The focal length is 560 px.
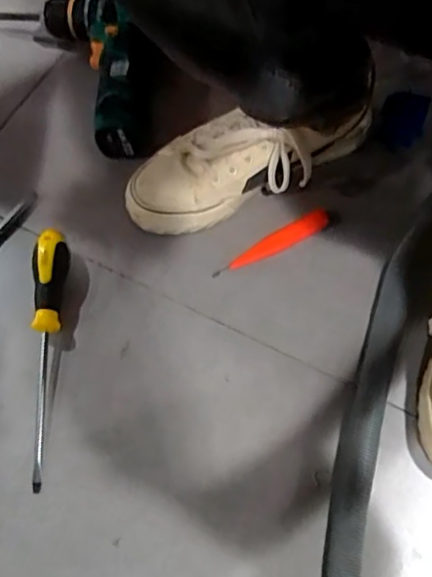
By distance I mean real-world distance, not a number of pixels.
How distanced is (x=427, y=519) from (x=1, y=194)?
20.16 inches

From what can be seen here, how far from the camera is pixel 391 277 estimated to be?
53.1 cm

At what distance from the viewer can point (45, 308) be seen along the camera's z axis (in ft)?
1.718

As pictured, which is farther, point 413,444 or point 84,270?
point 84,270

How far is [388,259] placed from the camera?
555mm

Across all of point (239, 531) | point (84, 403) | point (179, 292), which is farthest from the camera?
point (179, 292)

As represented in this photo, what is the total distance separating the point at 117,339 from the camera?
1.738 feet

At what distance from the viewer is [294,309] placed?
0.548 meters

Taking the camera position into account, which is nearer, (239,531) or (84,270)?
(239,531)

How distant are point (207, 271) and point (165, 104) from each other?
0.205 meters

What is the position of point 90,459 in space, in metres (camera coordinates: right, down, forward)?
(-0.110, 0.150, 0.469)

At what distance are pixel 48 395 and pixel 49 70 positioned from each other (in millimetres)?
415

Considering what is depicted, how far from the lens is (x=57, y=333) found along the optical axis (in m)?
0.525

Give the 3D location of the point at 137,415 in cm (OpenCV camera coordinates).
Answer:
(-7.0, 11.5, 49.0)

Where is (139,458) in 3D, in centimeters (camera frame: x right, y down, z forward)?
(-6.6, 14.9, 46.9)

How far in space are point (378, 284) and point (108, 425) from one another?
0.286m

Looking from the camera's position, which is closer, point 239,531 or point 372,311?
point 239,531

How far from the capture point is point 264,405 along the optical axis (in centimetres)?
49.7

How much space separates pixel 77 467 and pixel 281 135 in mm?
343

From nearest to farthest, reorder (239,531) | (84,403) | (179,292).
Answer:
(239,531), (84,403), (179,292)

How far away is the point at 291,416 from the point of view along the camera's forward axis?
0.489 metres

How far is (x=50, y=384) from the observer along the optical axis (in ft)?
1.647

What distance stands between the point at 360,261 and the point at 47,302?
0.304 m
